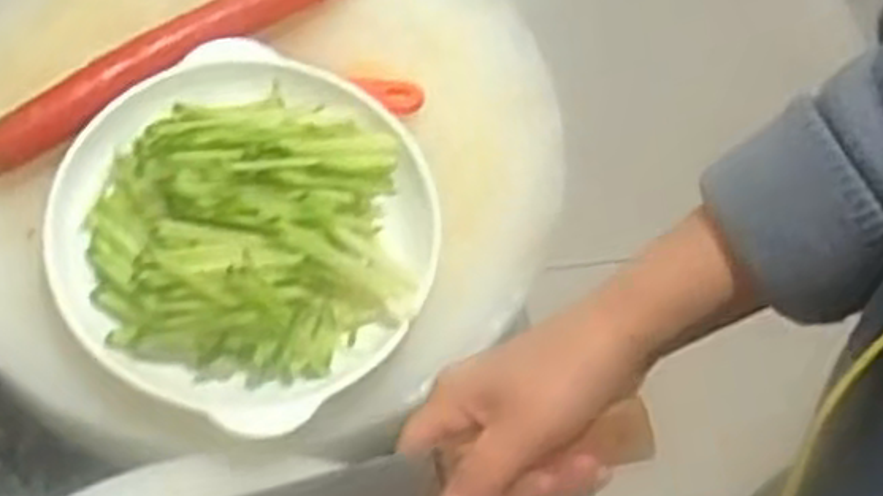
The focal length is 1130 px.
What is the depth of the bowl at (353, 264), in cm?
58.5
